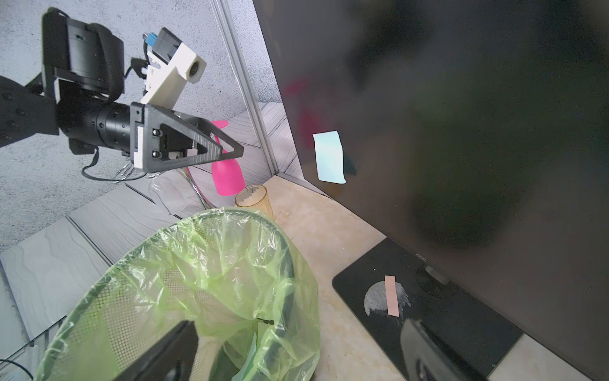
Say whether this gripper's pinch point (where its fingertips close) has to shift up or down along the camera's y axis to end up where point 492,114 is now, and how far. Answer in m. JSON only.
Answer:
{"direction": "up", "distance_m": 0.101}

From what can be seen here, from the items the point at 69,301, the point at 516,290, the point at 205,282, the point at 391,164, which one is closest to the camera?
the point at 516,290

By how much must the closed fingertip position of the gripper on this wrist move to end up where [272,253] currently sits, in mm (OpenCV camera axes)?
(-33, 9, 145)

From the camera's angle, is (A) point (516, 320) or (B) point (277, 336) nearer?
(B) point (277, 336)

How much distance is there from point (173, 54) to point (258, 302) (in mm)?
318

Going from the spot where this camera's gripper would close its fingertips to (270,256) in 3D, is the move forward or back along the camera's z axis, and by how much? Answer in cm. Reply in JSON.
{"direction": "forward", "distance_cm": 15.0}

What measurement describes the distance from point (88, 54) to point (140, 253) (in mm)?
209

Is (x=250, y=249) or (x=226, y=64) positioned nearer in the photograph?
(x=250, y=249)

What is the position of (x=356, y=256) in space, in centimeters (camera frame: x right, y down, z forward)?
(12.4, 12.3, 47.8)

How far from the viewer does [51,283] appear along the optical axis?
0.50 metres

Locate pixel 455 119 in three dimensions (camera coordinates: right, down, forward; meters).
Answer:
(0.117, -0.055, 0.162)

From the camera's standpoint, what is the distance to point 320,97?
0.30m

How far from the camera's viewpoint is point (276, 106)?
2.087 ft

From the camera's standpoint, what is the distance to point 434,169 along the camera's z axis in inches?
7.73

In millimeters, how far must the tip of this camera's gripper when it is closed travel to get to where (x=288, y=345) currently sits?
85

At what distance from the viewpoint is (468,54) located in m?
0.14

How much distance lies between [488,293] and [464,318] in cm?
18.1

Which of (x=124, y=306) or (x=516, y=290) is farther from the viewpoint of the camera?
(x=124, y=306)

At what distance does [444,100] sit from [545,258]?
12.5 cm

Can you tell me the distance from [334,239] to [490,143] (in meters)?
0.40

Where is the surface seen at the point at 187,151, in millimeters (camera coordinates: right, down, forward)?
(-133, -49, 249)

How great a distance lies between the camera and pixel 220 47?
59.4 centimetres

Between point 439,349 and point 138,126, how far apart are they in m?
0.29

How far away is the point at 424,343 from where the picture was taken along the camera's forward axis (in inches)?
2.92

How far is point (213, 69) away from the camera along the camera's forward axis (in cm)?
60.0

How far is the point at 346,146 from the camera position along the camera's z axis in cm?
30.4

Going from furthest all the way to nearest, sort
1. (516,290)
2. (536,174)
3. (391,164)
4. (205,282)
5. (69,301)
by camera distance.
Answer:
(69,301) → (205,282) → (391,164) → (516,290) → (536,174)
